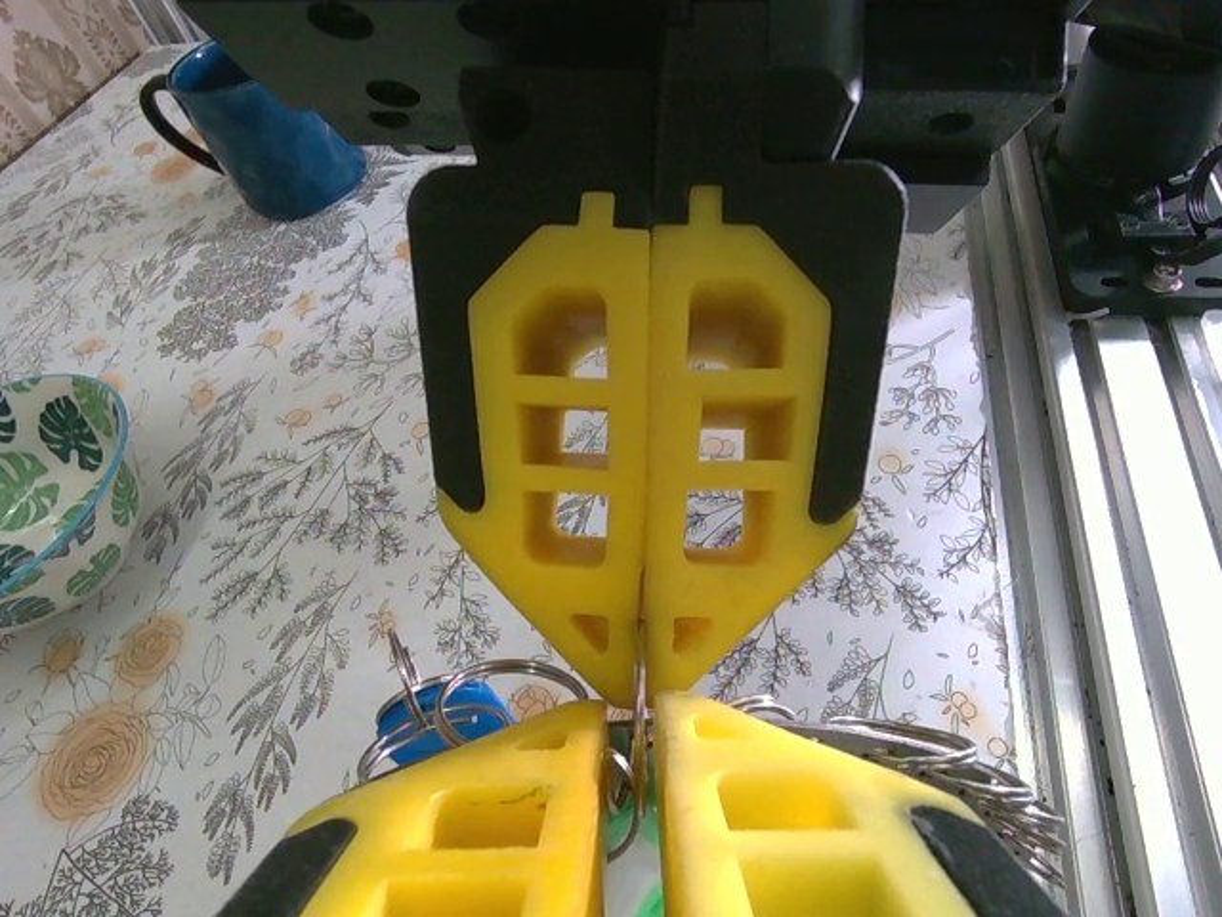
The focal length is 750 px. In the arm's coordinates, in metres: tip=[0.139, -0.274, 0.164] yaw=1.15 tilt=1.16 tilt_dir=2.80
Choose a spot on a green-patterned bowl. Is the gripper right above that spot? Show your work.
Green-patterned bowl: pixel (69, 488)
Going straight down, the gripper lands at: (631, 732)
Error right in the picture ≈ -0.278 m
Error up in the picture ≈ 0.173 m
Picture right, in the arm's axes = (cos(yaw), sin(yaw)) = (cos(1.15), sin(1.15)) = (0.408, 0.913)
Picture up, in the arm's axes = (-sin(yaw), cos(yaw)) = (-0.913, 0.408)
Move = error right * picture right + error up * picture up = -0.278 * (0.408, 0.913) + 0.173 * (-0.913, 0.408) = (-0.271, -0.183) m
Goal = tip + move = (0.139, -0.274) + (-0.271, -0.183) = (-0.132, -0.457) m
Distance to move = sqrt((-0.271)^2 + (-0.183)^2) = 0.327 m
Lined up (within 0.02 m)? 0.327 >= 0.02, so no
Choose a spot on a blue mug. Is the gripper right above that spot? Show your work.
Blue mug: pixel (287, 161)
Going straight down, the gripper lands at: (631, 732)
Error right in the picture ≈ -0.218 m
Error up in the picture ≈ 0.384 m
Picture right, in the arm's axes = (cos(yaw), sin(yaw)) = (cos(1.15), sin(1.15)) = (0.408, 0.913)
Picture up, in the arm's axes = (-sin(yaw), cos(yaw)) = (-0.913, 0.408)
Move = error right * picture right + error up * picture up = -0.218 * (0.408, 0.913) + 0.384 * (-0.913, 0.408) = (-0.440, -0.042) m
Goal = tip + move = (0.139, -0.274) + (-0.440, -0.042) = (-0.301, -0.316) m
Distance to move = sqrt((-0.440)^2 + (-0.042)^2) = 0.442 m
Lined up (within 0.02 m)? 0.442 >= 0.02, so no
